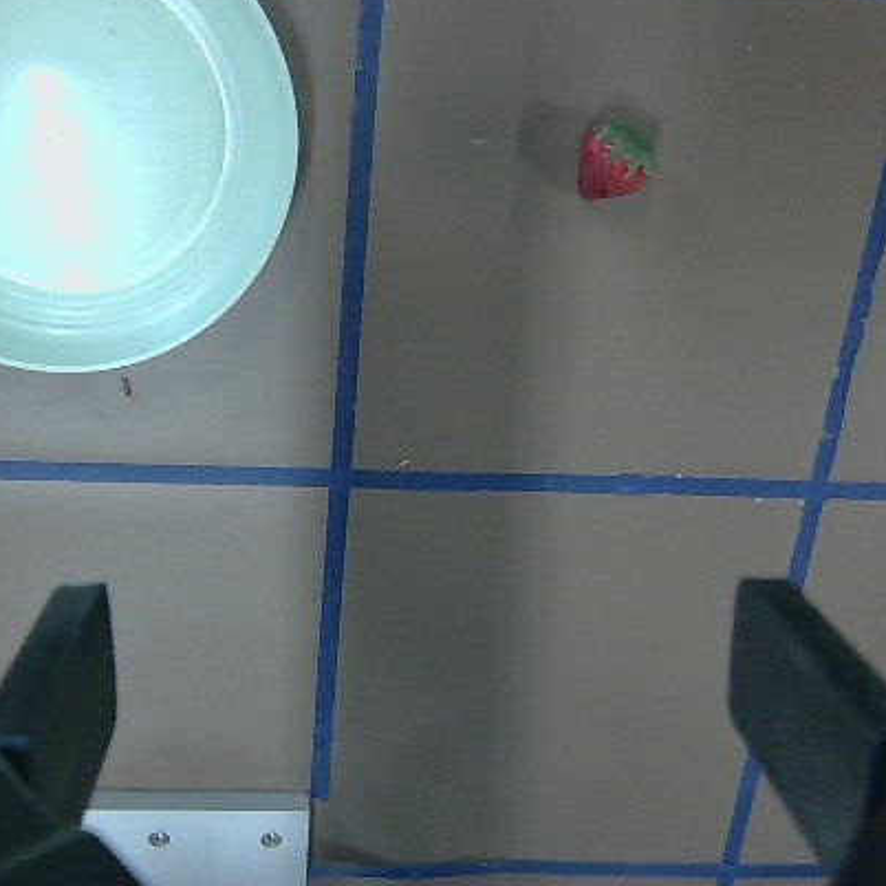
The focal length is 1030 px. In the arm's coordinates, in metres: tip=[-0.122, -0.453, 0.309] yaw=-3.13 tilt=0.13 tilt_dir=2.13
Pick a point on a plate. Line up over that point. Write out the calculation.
Plate: pixel (47, 93)
Where the gripper would land: (337, 221)
Gap right in the picture ~ -0.118 m
Gap up in the picture ~ 0.057 m
Picture right, in the arm's axes = (cos(yaw), sin(yaw)) = (cos(-3.13), sin(-3.13)) = (-1.000, -0.012)
Picture up, in the arm's axes = (-sin(yaw), cos(yaw)) = (0.012, -1.000)
Move = gap right * picture right + gap up * picture up = -0.118 * (-1.000, -0.012) + 0.057 * (0.012, -1.000) = (0.119, -0.056) m
New position = tip + move = (-0.122, -0.453) + (0.119, -0.056) = (-0.003, -0.509) m
Length of the move = sqrt(0.119**2 + (-0.056)**2) = 0.132 m
Lined up already (within 0.02 m)? 0.132 >= 0.02, so no
